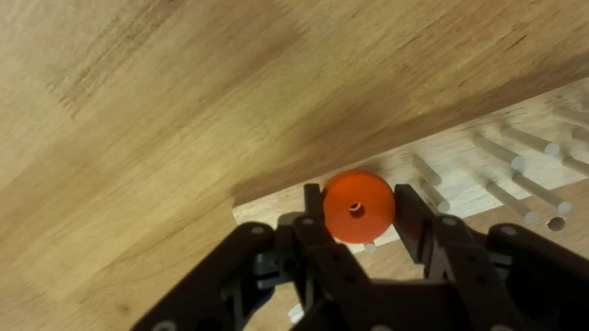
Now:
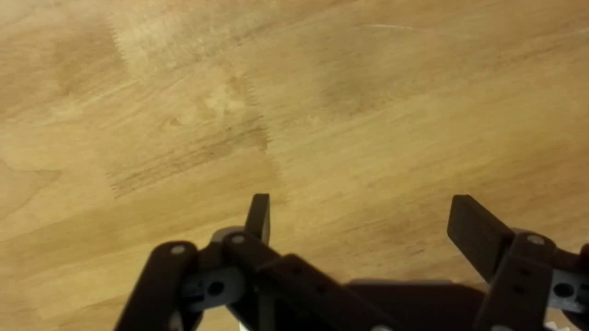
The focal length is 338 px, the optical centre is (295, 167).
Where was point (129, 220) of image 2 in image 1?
[104, 142]
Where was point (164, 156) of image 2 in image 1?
[110, 30]
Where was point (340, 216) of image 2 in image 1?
[385, 30]
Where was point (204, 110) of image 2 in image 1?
out of view
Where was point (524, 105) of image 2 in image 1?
out of view
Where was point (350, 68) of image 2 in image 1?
out of view
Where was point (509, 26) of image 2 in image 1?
out of view
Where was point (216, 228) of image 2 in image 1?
[218, 112]
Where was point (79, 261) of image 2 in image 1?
[67, 218]
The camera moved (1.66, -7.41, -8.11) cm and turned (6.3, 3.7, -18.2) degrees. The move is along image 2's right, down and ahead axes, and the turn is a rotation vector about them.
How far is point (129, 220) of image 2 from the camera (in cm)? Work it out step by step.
Match in image 1: (104, 142)
Lens distortion: small
With the camera's turn undone = (104, 142) rotated by (-6.3, -3.7, 18.2) degrees = (89, 115)
Parallax in y = 115 - 220 = -105 px
Pixels from centre = 115 - 167 = -52 px
Depth = (focal length * move down - pixels from centre * move ahead) / parallax = (338 * (-7.41) - (-52) * (-8.11)) / (-105) = (-2504.58 - 421.72) / (-105) = -2926.3 / (-105) = 27.9 cm
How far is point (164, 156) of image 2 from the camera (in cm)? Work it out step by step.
Match in image 1: (110, 30)
Lens distortion: small
With the camera's turn undone = (110, 30) rotated by (-6.3, -3.7, 18.2) degrees = (137, 15)
Parallax in y = 15 - 156 = -141 px
Pixels from centre = 15 - 167 = -152 px
Depth = (focal length * move down - pixels from centre * move ahead) / parallax = (338 * (-7.41) - (-152) * (-8.11)) / (-141) = (-2504.58 - 1232.72) / (-141) = -3737.3 / (-141) = 26.5 cm
